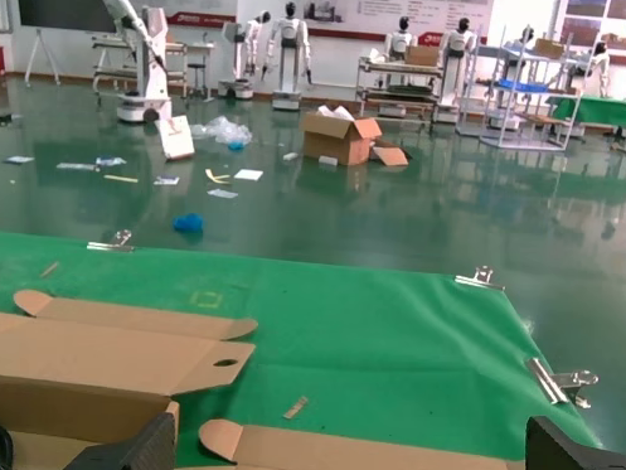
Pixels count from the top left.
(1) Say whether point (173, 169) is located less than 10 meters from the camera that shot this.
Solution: yes
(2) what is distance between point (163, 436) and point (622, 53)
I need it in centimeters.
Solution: It comes to 728.2 centimeters.
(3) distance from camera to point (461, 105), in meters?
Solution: Depth: 6.186 meters.
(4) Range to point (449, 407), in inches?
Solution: 19.9 inches from the camera.
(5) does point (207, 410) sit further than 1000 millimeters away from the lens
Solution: no
